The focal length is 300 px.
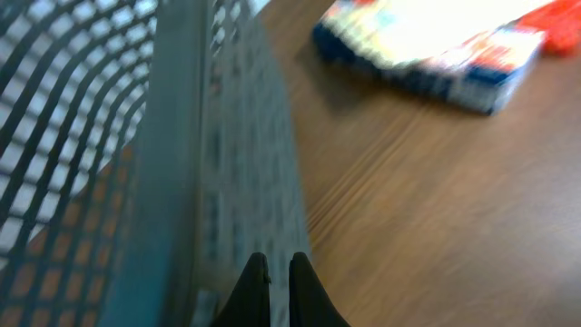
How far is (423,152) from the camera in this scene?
0.337 metres

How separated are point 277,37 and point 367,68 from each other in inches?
8.28

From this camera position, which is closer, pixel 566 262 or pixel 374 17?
pixel 566 262

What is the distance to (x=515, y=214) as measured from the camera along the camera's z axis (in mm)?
275

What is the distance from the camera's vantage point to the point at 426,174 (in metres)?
0.324

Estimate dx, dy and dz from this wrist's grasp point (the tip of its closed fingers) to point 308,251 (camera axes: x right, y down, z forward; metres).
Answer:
(0.020, 0.062, 0.228)

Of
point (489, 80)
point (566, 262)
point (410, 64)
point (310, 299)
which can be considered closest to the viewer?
point (310, 299)

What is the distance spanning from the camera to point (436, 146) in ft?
1.099

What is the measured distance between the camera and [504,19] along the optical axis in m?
0.330

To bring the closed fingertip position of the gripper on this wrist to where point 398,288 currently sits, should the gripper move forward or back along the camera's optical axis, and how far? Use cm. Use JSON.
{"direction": "forward", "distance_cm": 18.6}

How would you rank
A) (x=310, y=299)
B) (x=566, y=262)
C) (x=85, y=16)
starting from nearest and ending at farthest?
(x=310, y=299), (x=566, y=262), (x=85, y=16)

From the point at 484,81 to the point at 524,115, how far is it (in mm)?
65

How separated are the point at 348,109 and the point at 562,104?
0.753 ft

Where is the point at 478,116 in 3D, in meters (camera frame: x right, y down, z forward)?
(0.214, -0.054, 0.334)

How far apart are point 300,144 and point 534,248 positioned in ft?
0.885

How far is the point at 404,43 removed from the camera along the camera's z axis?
347 mm

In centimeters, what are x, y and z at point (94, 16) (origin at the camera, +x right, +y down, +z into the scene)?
(-28.5, -21.3, 42.3)

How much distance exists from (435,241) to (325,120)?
0.206 metres

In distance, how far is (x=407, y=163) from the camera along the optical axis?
33.7cm

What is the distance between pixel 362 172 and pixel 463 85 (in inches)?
5.66

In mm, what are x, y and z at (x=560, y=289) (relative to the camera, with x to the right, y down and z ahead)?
(220, 102, 239)

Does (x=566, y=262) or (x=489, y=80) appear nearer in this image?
(x=566, y=262)

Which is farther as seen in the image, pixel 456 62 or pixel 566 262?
pixel 456 62

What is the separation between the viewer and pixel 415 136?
1.148 ft

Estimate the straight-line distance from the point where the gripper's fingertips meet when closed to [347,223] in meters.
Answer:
0.245

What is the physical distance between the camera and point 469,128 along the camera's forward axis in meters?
0.330

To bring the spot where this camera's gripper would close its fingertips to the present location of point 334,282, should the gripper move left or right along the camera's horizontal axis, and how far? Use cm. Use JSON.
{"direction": "right", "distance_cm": 4.6}
